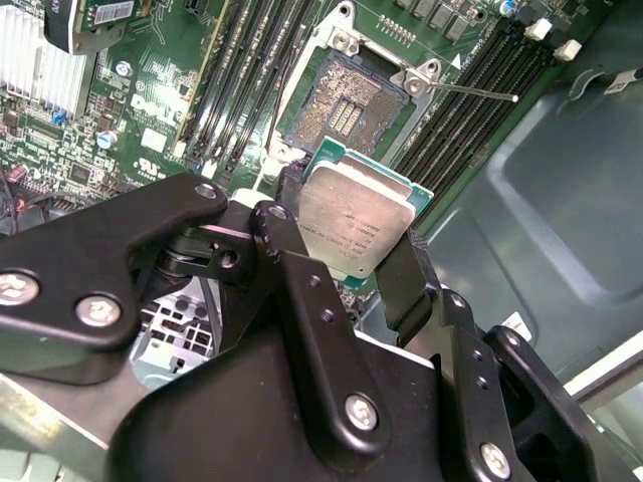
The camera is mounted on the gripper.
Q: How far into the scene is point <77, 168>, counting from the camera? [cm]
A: 25.1 centimeters, roughly.
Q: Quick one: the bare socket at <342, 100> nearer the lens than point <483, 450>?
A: no
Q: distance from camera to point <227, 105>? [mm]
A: Around 226 millimeters.
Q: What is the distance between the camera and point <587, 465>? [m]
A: Roughly 0.083 meters.
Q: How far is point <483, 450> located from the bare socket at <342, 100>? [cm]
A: My estimate is 19.4 centimeters.
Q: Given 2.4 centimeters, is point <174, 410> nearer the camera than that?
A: no
